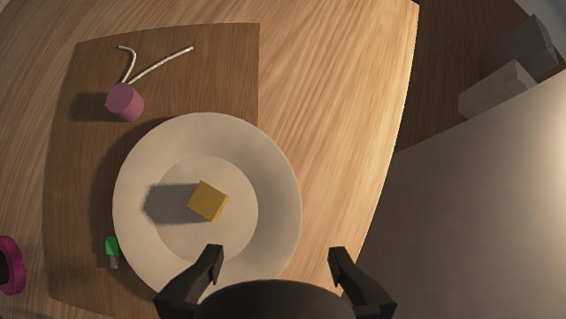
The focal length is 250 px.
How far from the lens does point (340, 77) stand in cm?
29.1

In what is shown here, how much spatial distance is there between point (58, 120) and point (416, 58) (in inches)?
73.92

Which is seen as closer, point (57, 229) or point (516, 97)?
point (57, 229)

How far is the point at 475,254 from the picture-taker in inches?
15.19

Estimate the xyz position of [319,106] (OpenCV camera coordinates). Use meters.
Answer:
(0.042, -0.061, 0.279)

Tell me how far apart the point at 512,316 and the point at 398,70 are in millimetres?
454

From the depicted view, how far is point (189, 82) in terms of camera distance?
0.265 meters

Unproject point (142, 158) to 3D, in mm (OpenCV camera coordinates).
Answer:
(-145, -1, 228)

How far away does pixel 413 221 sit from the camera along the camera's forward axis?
2.228 feet

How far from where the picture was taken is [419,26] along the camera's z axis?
1.567m

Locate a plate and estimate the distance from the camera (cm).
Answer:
[227,166], 24.7 cm

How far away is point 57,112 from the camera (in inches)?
9.33

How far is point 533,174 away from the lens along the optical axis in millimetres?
303

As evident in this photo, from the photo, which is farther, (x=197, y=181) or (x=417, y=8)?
(x=417, y=8)

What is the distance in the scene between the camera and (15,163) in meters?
0.214

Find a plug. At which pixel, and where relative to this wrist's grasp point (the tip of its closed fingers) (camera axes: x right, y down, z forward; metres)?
(113, 252), offset (-0.175, 0.036, 0.053)

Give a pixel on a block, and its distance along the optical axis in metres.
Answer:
[207, 201], 0.211 metres

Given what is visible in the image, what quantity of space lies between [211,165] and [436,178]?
0.674m

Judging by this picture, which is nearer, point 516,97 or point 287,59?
point 287,59

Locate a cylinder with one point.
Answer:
[125,102]

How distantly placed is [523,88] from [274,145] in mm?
1595
